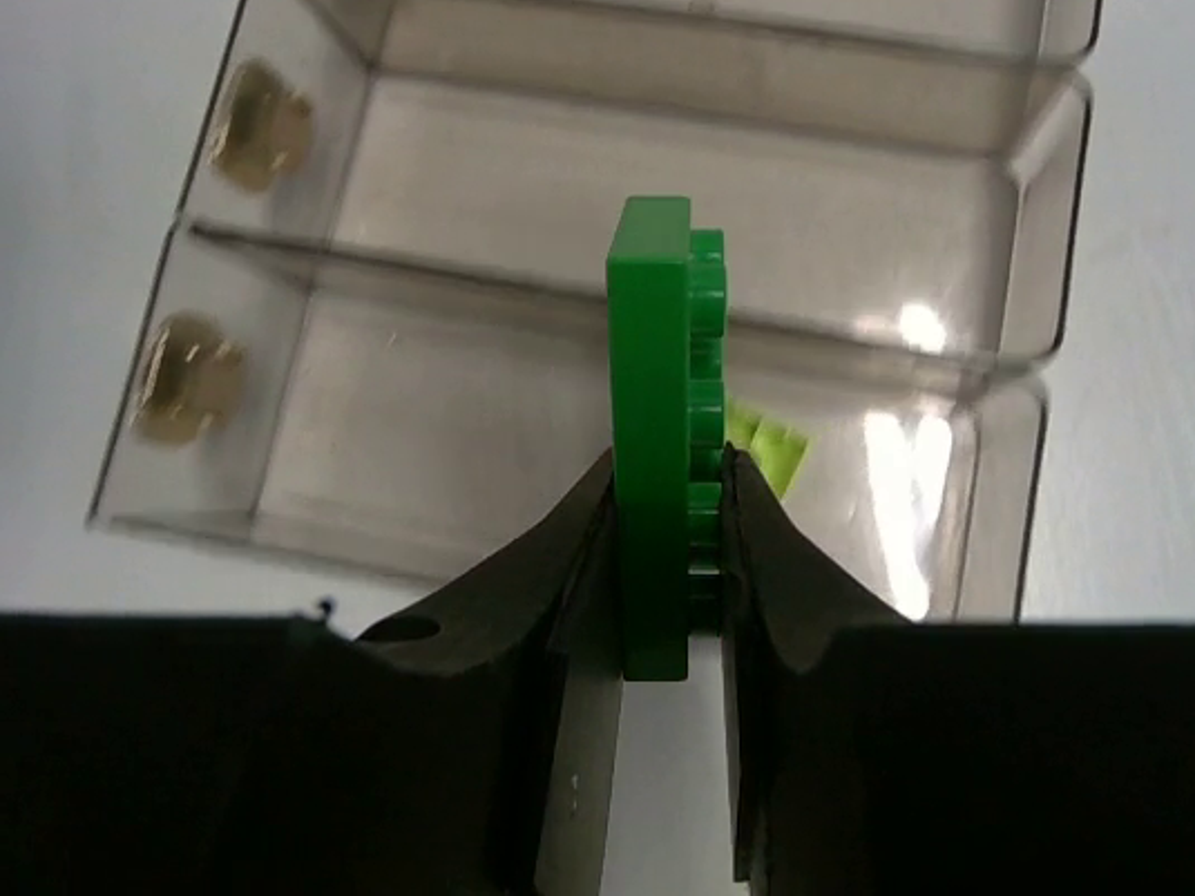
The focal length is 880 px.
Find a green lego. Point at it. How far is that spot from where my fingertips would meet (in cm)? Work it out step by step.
Where the fingertips would meet: pixel (678, 470), depth ≈ 14.9 cm
Green lego: pixel (662, 264), depth ≈ 10.0 cm
Forward = object depth - fingertip depth = 10.0 - 14.9 = -4.9 cm
Right of the fingertips ≈ 0.0 cm
Down from the fingertips ≈ -2.9 cm
Total distance = sqrt(forward^2 + right^2 + down^2) = sqrt((-4.9)^2 + 0.0^2 + (-2.9)^2) = 5.7 cm
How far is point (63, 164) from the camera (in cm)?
30.4
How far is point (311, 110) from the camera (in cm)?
27.0
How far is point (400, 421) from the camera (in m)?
0.280
